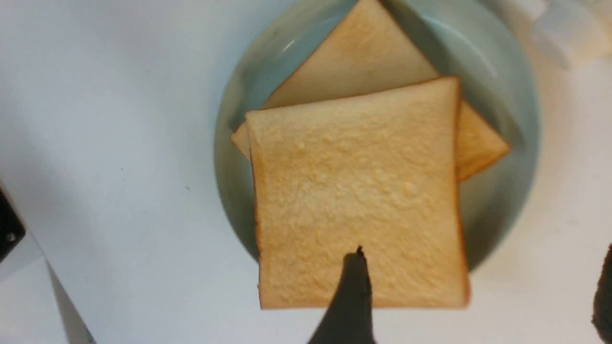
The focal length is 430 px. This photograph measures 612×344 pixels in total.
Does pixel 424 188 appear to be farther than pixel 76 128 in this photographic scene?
No

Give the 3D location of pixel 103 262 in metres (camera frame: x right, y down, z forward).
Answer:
(-0.172, 0.067, 0.356)

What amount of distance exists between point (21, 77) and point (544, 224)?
432mm

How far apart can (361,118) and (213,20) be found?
148mm

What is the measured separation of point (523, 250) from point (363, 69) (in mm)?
138

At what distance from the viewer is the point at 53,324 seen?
377 millimetres

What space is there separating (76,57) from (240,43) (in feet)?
0.52

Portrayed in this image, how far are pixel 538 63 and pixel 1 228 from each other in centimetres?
43.5

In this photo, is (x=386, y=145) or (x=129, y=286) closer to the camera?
(x=386, y=145)

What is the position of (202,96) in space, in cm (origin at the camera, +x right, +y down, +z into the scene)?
(-8.3, -6.1, 32.0)

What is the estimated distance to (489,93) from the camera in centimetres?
24.3

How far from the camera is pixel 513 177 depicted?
0.778 ft

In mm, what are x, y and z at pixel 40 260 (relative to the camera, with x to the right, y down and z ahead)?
(-241, 71, 382)

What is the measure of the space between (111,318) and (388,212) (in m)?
0.25

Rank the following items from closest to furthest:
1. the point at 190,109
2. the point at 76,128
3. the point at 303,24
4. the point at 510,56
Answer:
1. the point at 510,56
2. the point at 303,24
3. the point at 190,109
4. the point at 76,128

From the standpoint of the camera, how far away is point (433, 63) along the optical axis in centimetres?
25.2

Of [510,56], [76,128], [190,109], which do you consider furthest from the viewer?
[76,128]

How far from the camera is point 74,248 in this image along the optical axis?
0.37 metres

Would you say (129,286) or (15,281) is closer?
(129,286)

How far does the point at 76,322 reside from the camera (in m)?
0.37

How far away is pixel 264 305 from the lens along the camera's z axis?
0.26 metres

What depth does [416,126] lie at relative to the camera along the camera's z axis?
0.23 metres

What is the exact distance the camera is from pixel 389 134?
236mm
